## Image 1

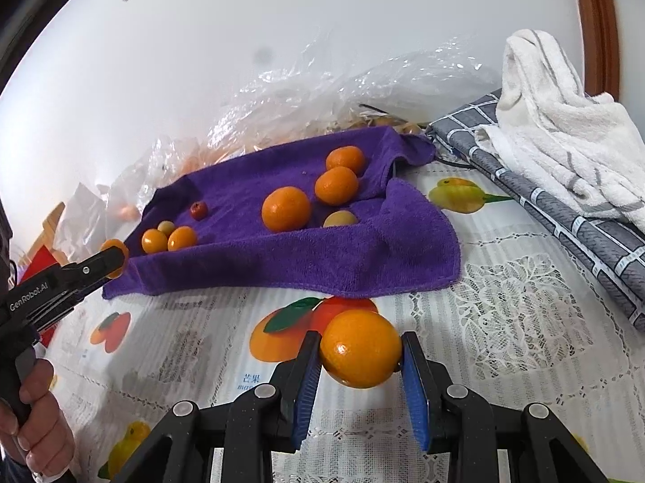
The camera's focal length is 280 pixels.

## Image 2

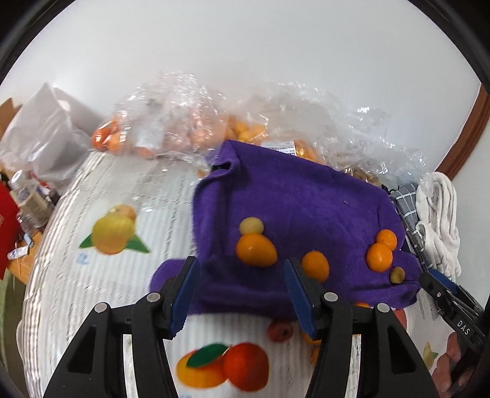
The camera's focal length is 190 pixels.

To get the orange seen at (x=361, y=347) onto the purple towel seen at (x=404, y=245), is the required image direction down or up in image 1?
up
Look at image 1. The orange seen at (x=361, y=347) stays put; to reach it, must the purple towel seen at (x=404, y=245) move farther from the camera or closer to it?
closer
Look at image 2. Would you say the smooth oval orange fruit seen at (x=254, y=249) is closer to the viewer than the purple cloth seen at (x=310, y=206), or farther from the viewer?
closer
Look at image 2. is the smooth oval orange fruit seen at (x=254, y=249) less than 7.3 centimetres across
yep
